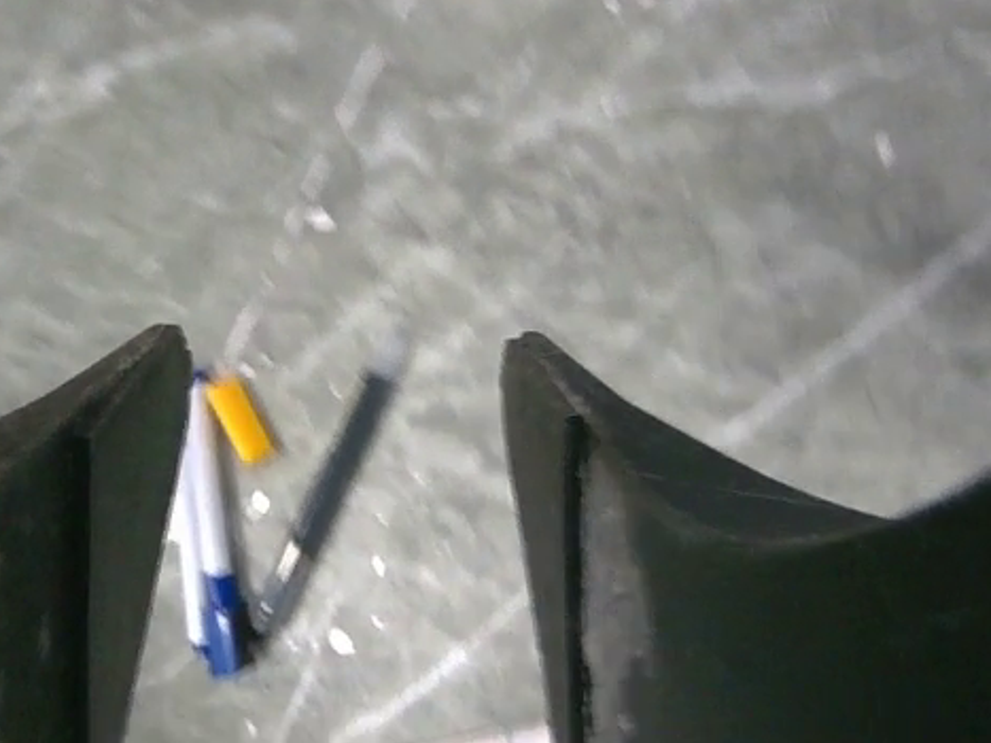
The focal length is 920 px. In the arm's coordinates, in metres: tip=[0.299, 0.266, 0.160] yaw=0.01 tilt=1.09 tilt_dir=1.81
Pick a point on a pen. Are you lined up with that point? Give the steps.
Pen: pixel (385, 368)
Going straight down, the gripper lands at: (562, 376)
Error right in the picture ≈ -0.060 m
Error up in the picture ≈ 0.004 m
Picture right, in the arm's axes = (cos(yaw), sin(yaw)) = (cos(0.01), sin(0.01)) = (1.000, 0.010)
Picture up, in the arm's axes = (-sin(yaw), cos(yaw)) = (-0.010, 1.000)
Move = error right · picture right + error up · picture up = -0.060 · (1.000, 0.010) + 0.004 · (-0.010, 1.000) = (-0.060, 0.003) m
Target = tip + move = (0.299, 0.266) + (-0.060, 0.003) = (0.239, 0.269) m
Length of the move = √((-0.060)² + 0.003²) = 0.060 m
Lined up (within 0.02 m)? 0.060 ≥ 0.02, so no
